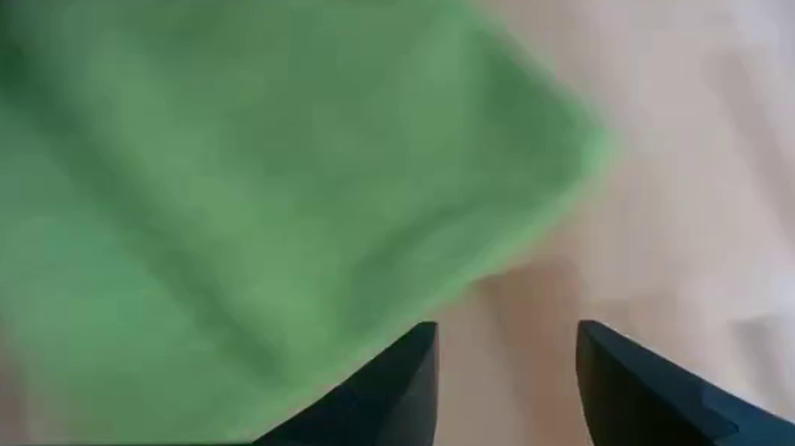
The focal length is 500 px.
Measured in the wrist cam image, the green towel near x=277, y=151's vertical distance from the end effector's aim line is 29 mm up.
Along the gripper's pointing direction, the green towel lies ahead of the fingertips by 83 mm.
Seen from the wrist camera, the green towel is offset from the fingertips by 76 mm to the left.
